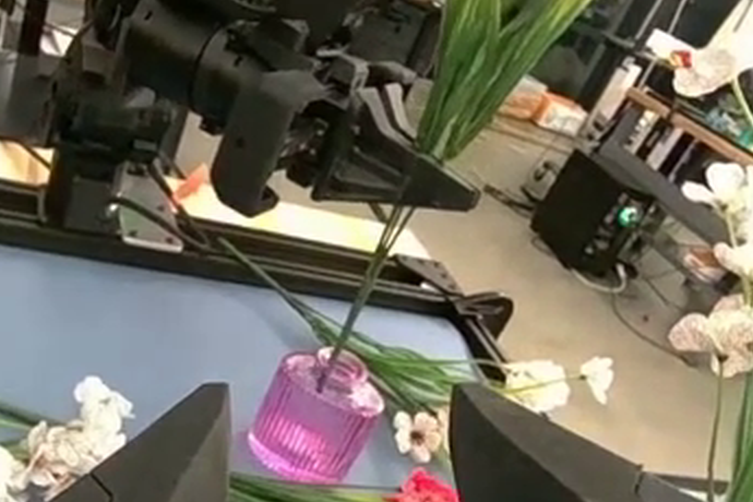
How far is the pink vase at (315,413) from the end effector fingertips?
Approximately 31.5 centimeters.
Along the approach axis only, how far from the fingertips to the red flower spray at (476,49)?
Approximately 23.0 centimeters.
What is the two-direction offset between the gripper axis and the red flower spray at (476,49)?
Right: 7.0 centimeters, up: 4.9 centimeters.
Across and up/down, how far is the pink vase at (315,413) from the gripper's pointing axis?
Right: 0.3 centimeters, down: 15.6 centimeters.
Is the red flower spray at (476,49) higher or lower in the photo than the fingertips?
Higher.
